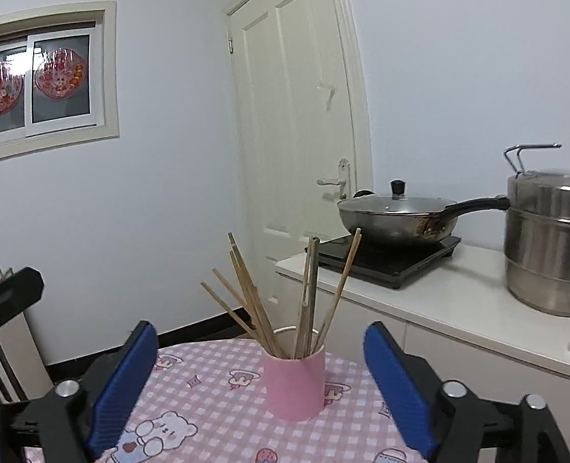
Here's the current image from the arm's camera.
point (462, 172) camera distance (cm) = 81.9
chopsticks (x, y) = (307, 298)
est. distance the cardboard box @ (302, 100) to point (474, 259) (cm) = Not found.
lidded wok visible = Yes.
